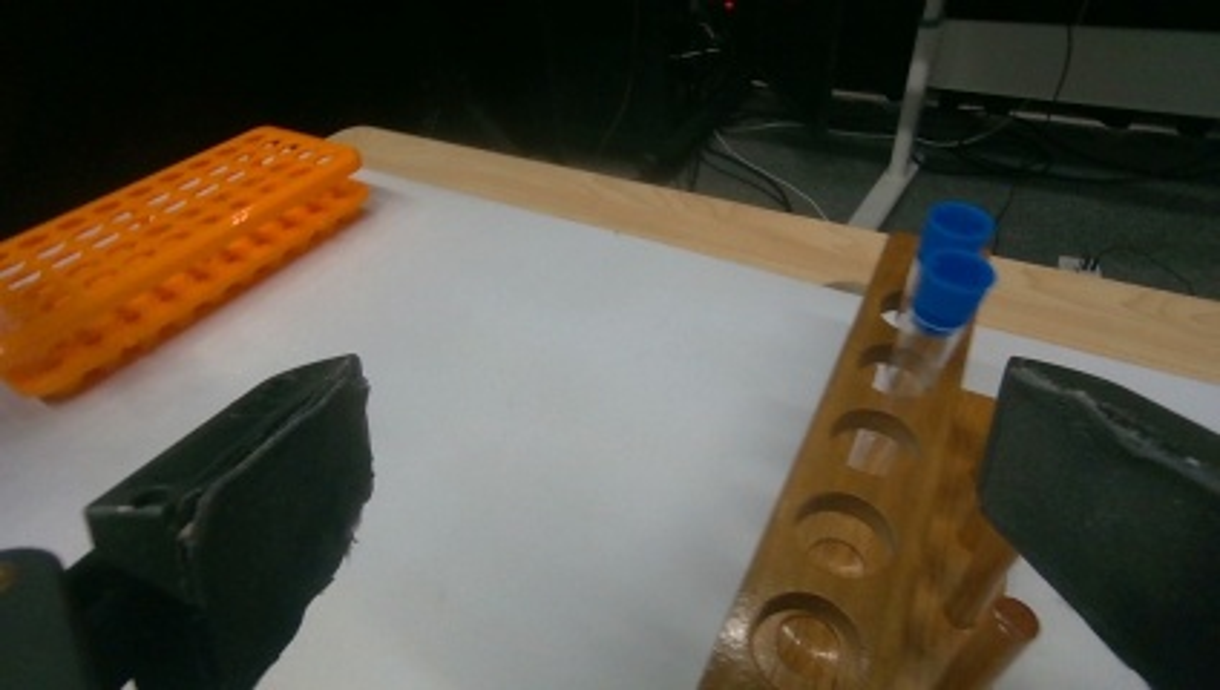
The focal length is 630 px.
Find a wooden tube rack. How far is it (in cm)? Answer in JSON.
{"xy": [876, 610], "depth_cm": 13.4}
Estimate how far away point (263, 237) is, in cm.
41.2
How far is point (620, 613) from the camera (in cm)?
22.6
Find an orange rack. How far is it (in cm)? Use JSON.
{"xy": [116, 274], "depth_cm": 35.3}
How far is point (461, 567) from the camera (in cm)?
24.6
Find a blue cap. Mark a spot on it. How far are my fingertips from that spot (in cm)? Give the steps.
Where the fingertips would meet: pixel (658, 380), depth ~ 11.2 cm
Blue cap: pixel (953, 271), depth ~ 15.8 cm
Forward = object depth - fingertip depth = 15.8 - 11.2 = 4.6 cm
Right of the fingertips ~ 7.9 cm
Down from the fingertips ~ -2.5 cm
Total distance = sqrt(forward**2 + right**2 + down**2) = sqrt(4.6**2 + 7.9**2 + (-2.5)**2) = 9.5 cm
